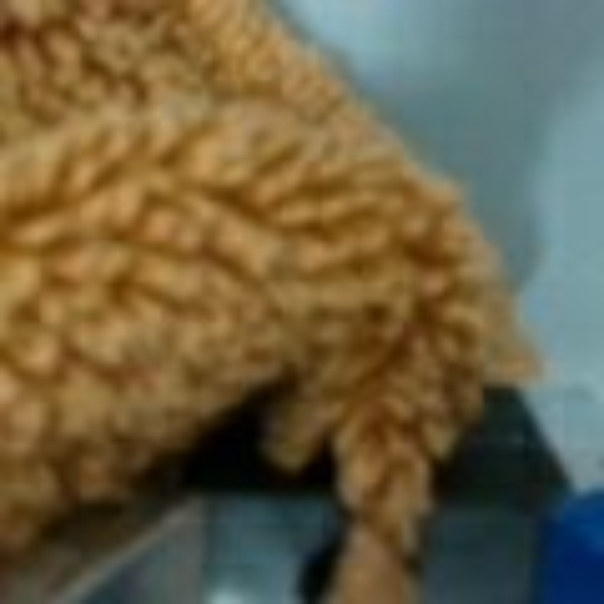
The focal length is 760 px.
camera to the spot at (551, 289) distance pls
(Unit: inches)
around 4.3 in

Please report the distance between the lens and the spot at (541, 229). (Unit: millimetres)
around 107 mm

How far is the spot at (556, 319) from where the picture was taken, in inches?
around 4.3 in

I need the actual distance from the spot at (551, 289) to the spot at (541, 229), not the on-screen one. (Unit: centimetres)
around 0.9 cm

